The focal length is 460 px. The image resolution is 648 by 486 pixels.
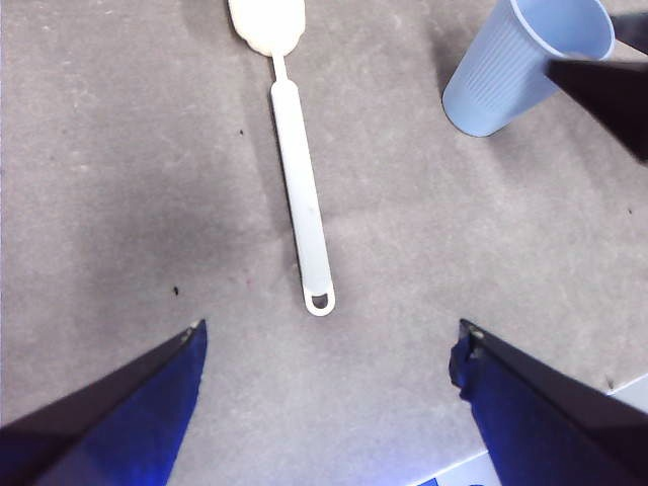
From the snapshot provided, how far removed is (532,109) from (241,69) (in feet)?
0.85

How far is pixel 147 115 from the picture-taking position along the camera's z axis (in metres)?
0.31

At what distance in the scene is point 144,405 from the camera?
3.11 inches

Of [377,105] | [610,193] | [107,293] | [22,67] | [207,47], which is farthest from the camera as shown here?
[610,193]

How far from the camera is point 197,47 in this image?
1.105ft

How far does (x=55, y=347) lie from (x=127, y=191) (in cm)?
9.9

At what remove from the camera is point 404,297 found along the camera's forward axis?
12.57 inches

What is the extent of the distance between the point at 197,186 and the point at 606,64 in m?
0.25

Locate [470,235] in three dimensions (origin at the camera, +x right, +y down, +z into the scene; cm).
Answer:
(10.6, -0.6, 35.3)

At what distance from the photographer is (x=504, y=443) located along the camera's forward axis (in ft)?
0.21

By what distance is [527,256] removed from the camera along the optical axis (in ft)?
1.19

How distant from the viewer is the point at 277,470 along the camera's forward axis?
26.0 centimetres

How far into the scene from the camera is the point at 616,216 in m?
0.41

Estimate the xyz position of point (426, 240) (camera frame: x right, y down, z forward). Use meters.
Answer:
(0.070, -0.002, 0.340)

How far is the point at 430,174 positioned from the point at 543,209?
0.339 feet

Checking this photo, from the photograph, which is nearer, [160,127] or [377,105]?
[160,127]

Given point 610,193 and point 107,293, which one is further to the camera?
point 610,193

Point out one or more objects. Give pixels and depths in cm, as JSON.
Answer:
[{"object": "brush handle", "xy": [303, 191], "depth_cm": 30.8}, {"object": "cup", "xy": [516, 60], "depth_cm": 30.7}]
